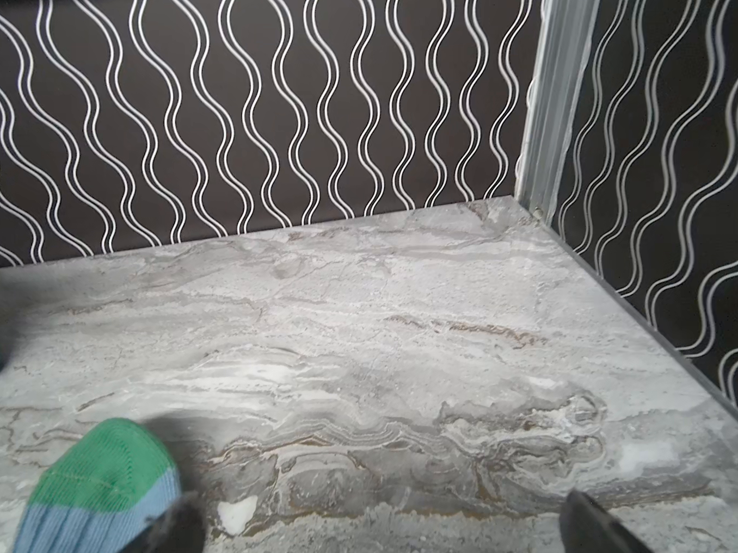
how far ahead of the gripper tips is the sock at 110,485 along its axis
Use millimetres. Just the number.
74

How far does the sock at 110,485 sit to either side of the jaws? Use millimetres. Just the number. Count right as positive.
-143

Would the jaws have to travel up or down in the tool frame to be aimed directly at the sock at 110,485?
down

